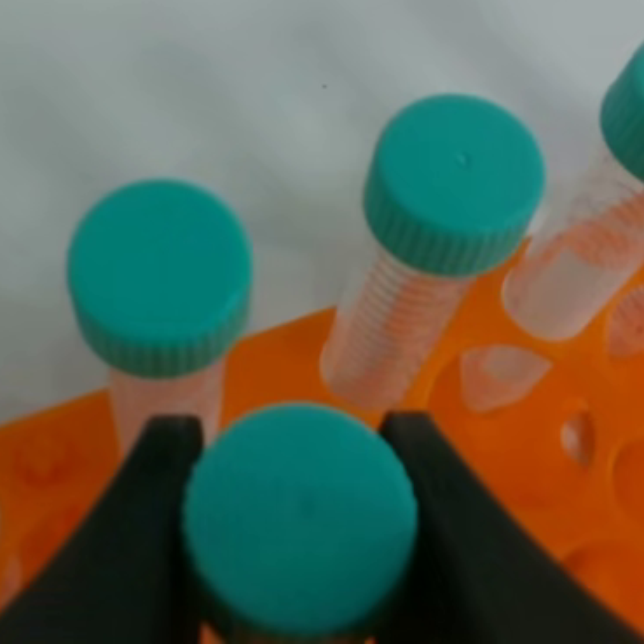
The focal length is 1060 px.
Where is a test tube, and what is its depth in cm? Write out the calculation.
Pixel: (297, 512)
Edge pixels: (180, 523), (417, 523)
Size in the image = 417 − 180 = 237 px
True size ≈ 2.1 cm
Distance = focal length × true size ÷ size in the image = 1060 × 2.1 ÷ 237 = 9.4 cm
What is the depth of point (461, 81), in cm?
28.5
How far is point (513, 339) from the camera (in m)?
0.186
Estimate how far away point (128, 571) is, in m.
0.088
